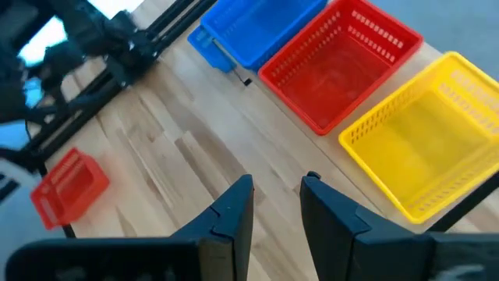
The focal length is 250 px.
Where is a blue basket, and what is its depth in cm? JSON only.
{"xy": [252, 26], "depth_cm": 40.8}
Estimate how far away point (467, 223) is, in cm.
38.5
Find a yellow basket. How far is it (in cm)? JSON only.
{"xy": [422, 143], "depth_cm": 29.6}
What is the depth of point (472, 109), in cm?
27.5
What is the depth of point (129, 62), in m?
0.607
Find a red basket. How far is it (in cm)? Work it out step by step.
Position in the image: (75, 183)
Opposite edges: (48, 173), (86, 208)
Size in the image = sqrt((86 - 48)**2 + (208 - 173)**2) = 52 px
Real size ~ 11.7 cm
Depth = focal length * real size / size in the image = 250 * 11.7 / 52 = 56.2 cm
